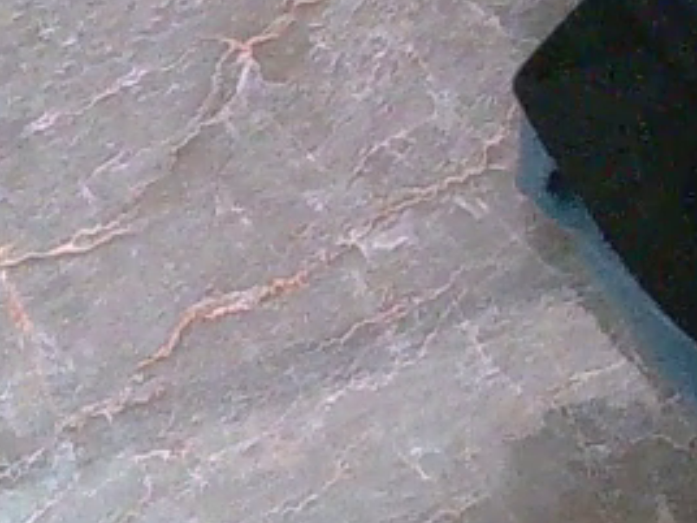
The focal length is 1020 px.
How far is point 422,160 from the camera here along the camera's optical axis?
0.662ft

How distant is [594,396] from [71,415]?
104mm

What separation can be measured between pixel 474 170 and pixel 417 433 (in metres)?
0.052

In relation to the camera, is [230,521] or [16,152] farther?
[16,152]

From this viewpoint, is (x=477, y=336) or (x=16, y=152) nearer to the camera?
(x=477, y=336)

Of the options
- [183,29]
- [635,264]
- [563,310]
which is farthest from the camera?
[183,29]

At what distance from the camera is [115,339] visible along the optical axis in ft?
0.685

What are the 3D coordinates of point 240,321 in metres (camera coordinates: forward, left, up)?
(0.204, 0.021, -0.012)

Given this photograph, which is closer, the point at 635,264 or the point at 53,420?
the point at 635,264

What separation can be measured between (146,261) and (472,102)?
2.89 inches

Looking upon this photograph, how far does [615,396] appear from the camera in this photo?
186mm

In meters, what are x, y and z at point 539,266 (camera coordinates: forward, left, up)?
(0.193, -0.036, -0.001)

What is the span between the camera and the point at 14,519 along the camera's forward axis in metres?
0.206

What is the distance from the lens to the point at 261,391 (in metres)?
0.200

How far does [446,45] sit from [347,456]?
3.30 inches

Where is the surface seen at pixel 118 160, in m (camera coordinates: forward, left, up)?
(0.216, 0.048, 0.021)

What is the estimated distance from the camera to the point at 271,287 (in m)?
0.204

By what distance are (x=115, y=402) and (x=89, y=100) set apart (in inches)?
2.55

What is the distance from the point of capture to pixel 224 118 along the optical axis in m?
0.213

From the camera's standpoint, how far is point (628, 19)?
0.449 feet

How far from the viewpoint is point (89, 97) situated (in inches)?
8.67

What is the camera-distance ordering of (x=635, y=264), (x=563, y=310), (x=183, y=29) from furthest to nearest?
(x=183, y=29), (x=563, y=310), (x=635, y=264)

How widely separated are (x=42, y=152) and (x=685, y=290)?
0.141 m
